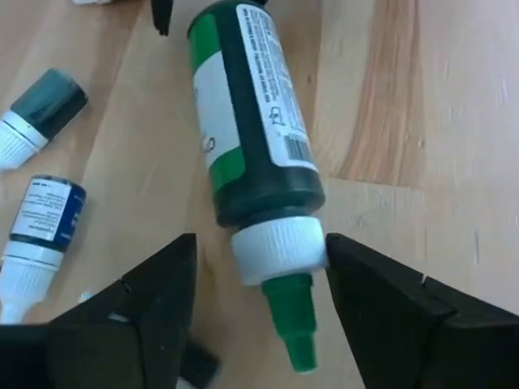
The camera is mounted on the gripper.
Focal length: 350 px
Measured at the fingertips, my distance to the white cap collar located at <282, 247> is 1.5 cm.
